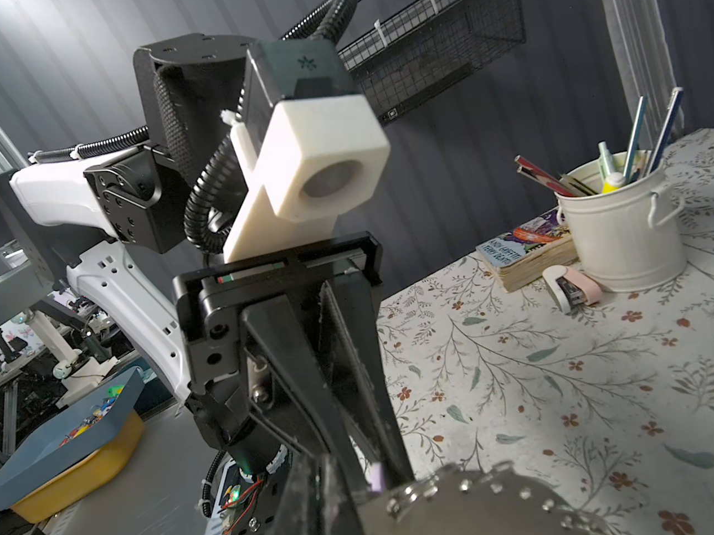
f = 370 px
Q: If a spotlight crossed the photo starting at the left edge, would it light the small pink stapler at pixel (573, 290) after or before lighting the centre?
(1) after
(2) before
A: (1) after
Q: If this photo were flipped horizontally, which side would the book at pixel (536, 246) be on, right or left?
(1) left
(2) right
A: (1) left
